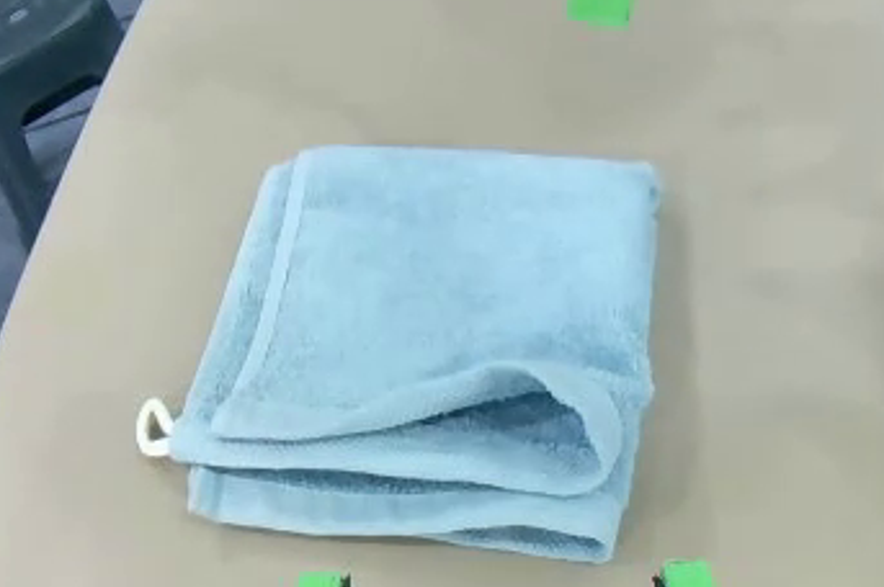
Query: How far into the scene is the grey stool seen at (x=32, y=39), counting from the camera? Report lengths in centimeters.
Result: 121.7 cm.
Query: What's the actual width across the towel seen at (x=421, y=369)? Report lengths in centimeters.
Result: 18.4 cm.
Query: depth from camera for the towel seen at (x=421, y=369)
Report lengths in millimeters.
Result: 378 mm.
